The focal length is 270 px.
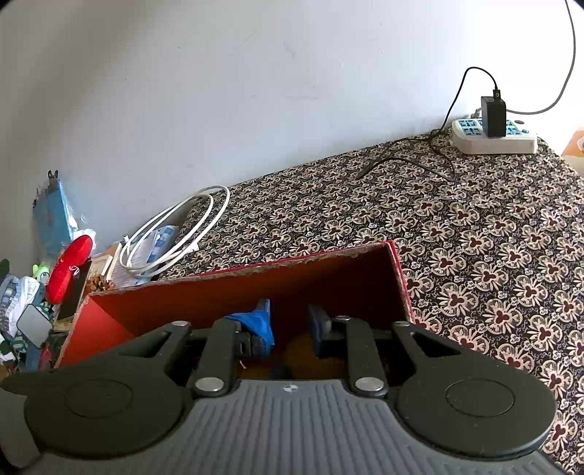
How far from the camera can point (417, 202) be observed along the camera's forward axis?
1.119ft

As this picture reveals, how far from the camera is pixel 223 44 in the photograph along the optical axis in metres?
0.390

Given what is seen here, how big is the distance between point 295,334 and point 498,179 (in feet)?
1.201

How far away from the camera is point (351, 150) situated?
519mm

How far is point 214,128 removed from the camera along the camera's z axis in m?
0.501

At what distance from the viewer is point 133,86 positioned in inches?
16.84

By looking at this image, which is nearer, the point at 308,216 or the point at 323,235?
the point at 323,235

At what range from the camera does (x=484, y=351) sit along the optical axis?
0.179 meters

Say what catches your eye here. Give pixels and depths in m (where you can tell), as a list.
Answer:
- red box [328,281]: 0.172 m
- power strip [492,142]: 0.340 m
- black charger [493,116]: 0.309 m
- white coiled cable [175,234]
- red pouch [69,269]: 0.481 m

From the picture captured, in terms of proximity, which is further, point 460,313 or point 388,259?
point 460,313

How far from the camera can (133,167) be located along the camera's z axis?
1.806 feet

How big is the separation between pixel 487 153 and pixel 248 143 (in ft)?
1.482

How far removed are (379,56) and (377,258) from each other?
429 millimetres

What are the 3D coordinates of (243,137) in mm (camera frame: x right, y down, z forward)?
(-99, -202, 514)

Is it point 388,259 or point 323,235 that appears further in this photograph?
point 323,235

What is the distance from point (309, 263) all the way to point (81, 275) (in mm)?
583

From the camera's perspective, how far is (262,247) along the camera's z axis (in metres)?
0.388

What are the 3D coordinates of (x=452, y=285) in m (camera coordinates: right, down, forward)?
(0.162, 0.048, 0.240)
